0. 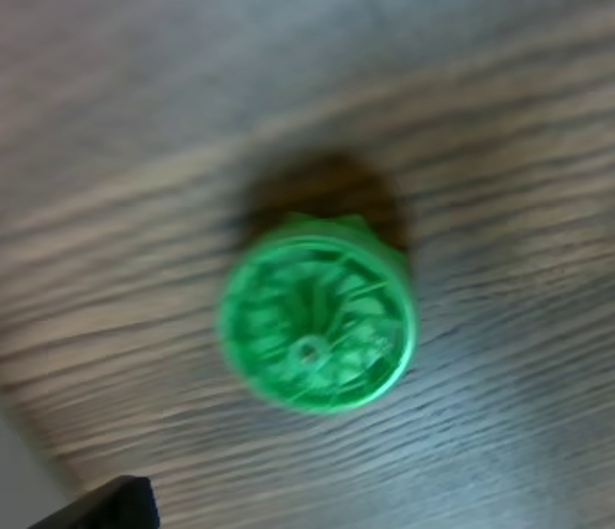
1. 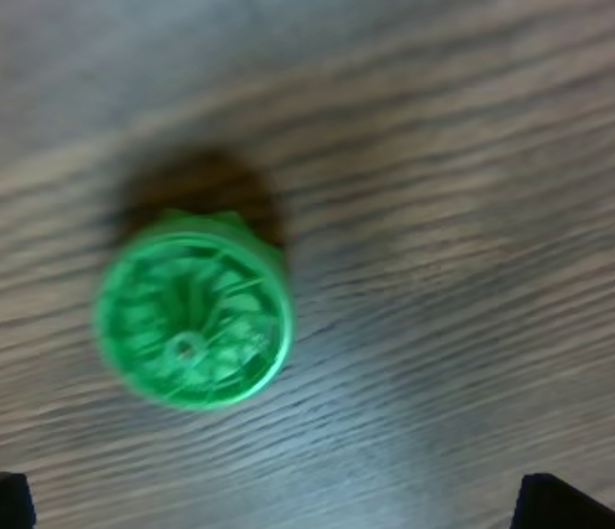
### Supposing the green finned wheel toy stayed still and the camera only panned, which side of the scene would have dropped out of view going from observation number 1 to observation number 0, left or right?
right

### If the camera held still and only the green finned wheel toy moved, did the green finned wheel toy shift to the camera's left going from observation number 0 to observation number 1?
yes

